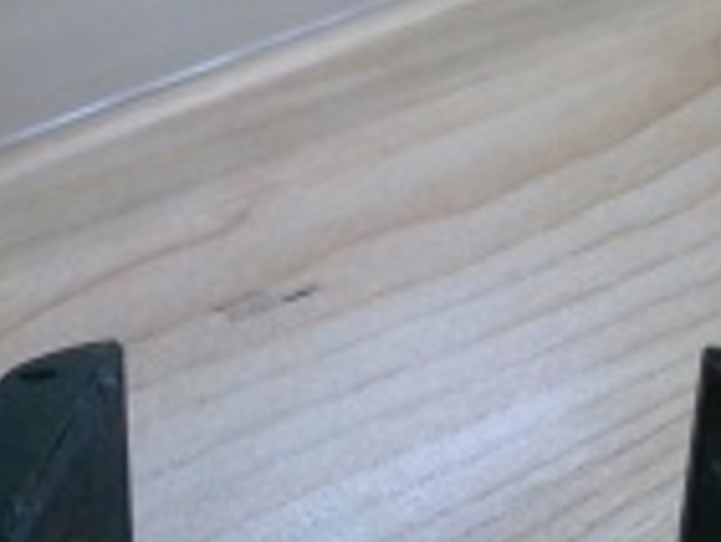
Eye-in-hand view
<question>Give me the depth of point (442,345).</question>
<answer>Roughly 0.193 meters from the viewpoint.</answer>
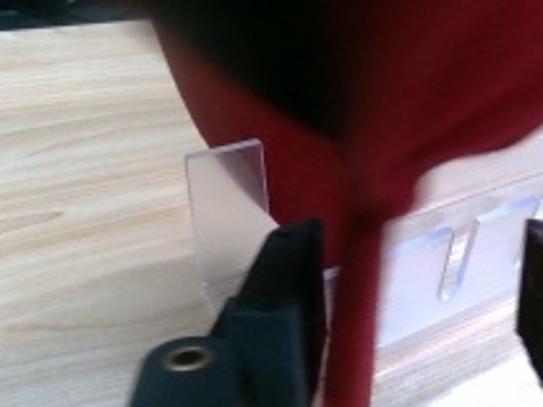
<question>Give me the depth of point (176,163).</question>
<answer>Roughly 0.300 meters from the viewpoint.</answer>
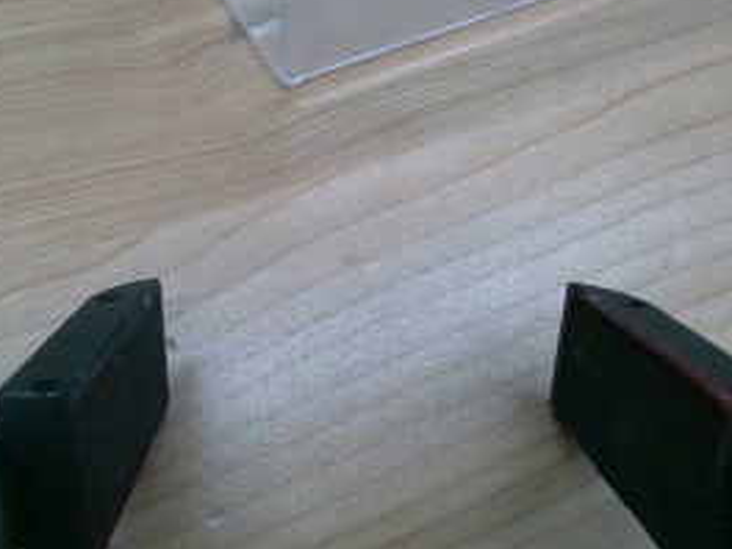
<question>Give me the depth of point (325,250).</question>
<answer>Roughly 0.121 meters from the viewpoint.</answer>
